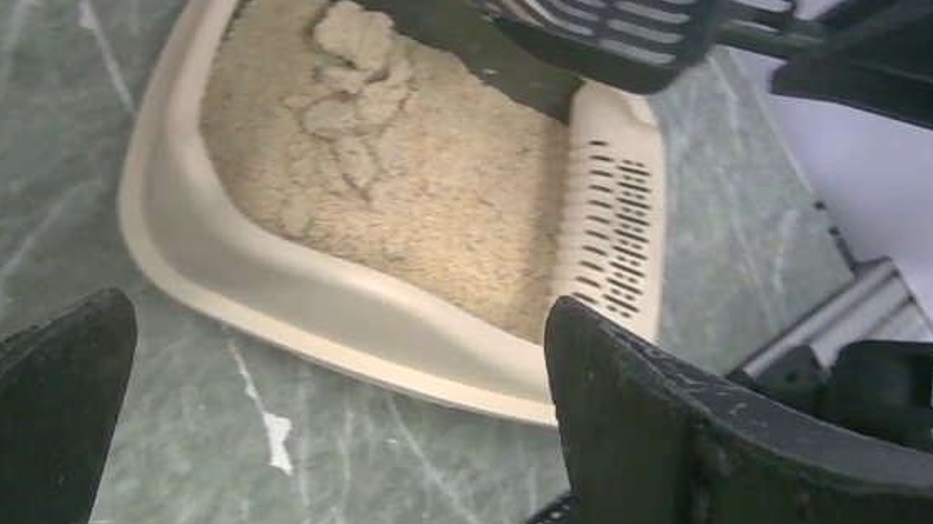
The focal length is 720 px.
Would the gripper still be short of the litter box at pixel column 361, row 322 after advancing 20 centimetres in the direction it points?
=> No.
How far does the litter box sit to either side of the jaws?
=> For the litter box: 0.2 centimetres to the right.
